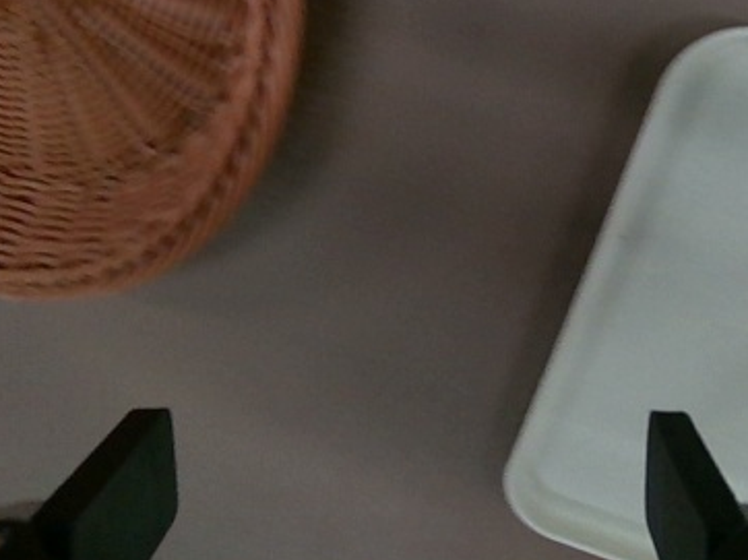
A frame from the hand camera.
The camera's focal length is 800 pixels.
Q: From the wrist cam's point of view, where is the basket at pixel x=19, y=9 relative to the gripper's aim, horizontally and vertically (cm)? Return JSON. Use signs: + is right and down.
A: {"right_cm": -18.5, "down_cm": -8.8}
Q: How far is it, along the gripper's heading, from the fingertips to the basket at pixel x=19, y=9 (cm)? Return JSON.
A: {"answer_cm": 20.0}
